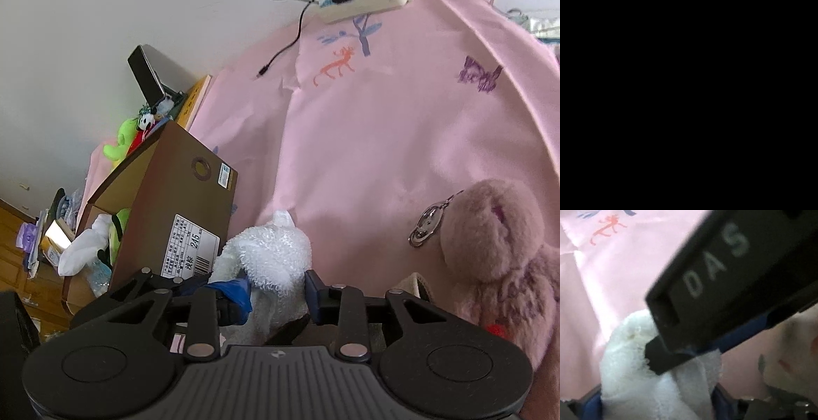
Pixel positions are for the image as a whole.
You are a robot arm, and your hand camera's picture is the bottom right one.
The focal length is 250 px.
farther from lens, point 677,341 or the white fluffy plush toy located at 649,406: white fluffy plush toy located at 649,406
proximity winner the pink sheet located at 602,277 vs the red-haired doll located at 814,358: red-haired doll
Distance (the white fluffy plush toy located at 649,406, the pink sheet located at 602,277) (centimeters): 19.3
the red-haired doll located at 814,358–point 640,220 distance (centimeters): 29.9
